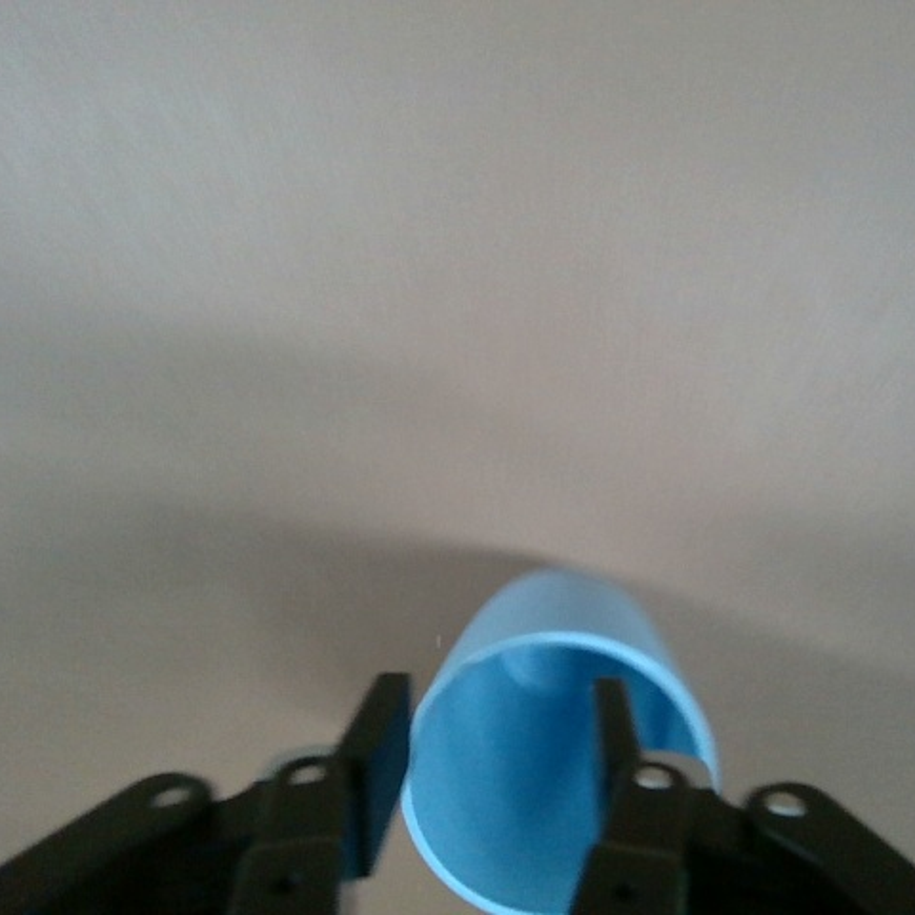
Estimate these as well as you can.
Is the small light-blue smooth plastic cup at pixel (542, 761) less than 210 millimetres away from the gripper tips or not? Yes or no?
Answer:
yes
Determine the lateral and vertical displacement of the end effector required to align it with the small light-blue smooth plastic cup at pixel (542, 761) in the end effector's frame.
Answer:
right: 9 millimetres; down: 43 millimetres
